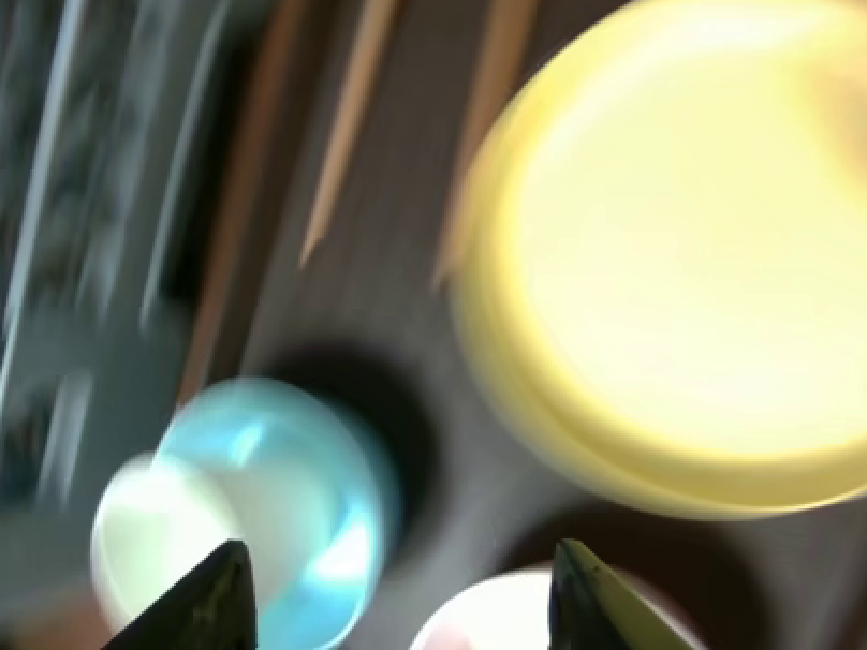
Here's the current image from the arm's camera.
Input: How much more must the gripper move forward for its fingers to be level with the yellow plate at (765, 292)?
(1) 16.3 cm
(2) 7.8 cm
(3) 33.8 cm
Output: 1
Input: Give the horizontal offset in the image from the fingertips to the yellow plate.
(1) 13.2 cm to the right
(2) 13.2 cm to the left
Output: 1
